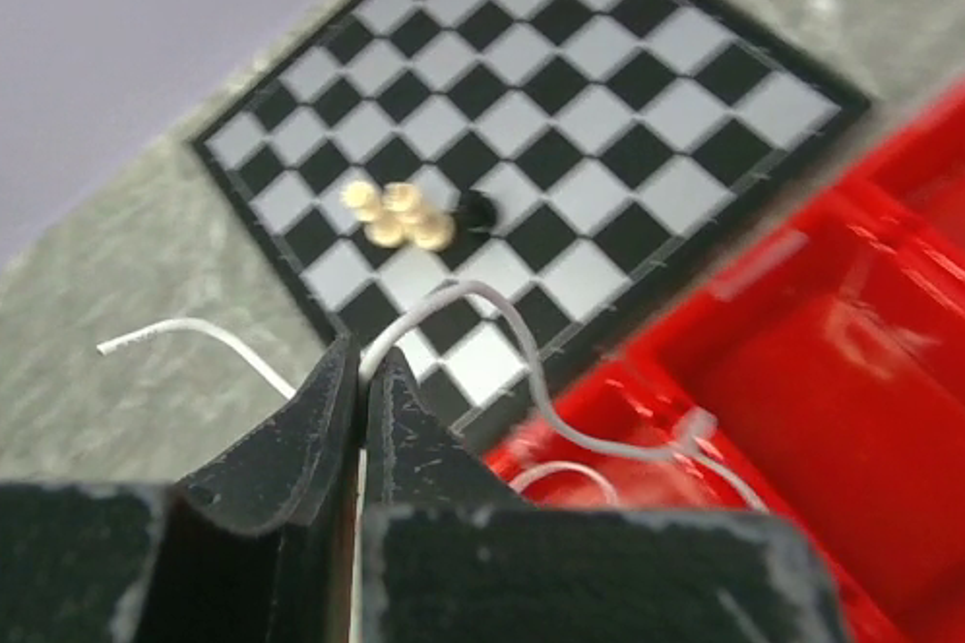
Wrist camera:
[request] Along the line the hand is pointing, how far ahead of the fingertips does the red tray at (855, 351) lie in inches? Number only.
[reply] 4.9
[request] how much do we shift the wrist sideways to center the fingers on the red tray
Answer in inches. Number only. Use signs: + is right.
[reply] +8.9
